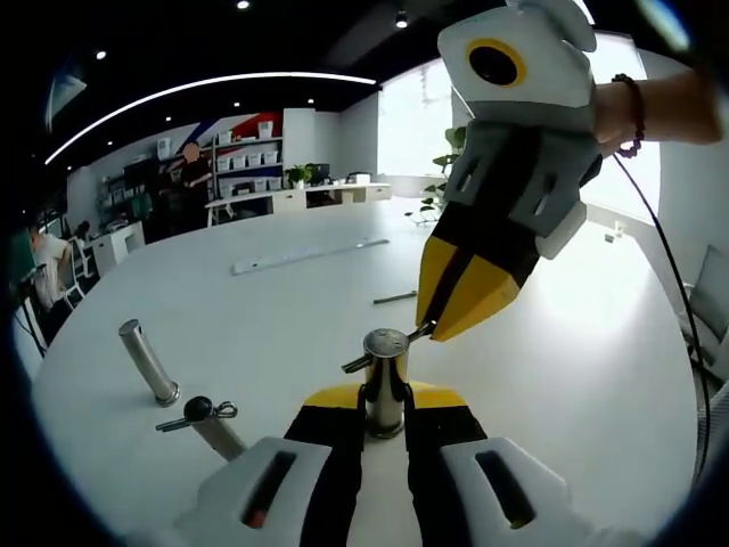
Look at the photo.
Which sits in front relative to the camera, the loose cotter pin near column 395, row 298 or the long ruler near column 302, row 258?
Answer: the loose cotter pin
How much farther off is the spot at pixel column 287, row 177 than the spot at pixel column 295, row 199?
Answer: 47 centimeters
What's the distance from my viewpoint to the spot at pixel column 198, row 136?
Answer: 355 centimeters
Which is nearest the camera out of the spot at pixel column 244, row 156 and the spot at pixel column 412, row 72?
Answer: the spot at pixel column 412, row 72
Depth-wise, the spot at pixel column 232, row 165 or the spot at pixel column 237, row 441: which comes first?
Answer: the spot at pixel column 237, row 441
So how far is the long ruler near column 302, row 258 from the loose cotter pin near column 395, row 298?
Answer: 20 centimeters
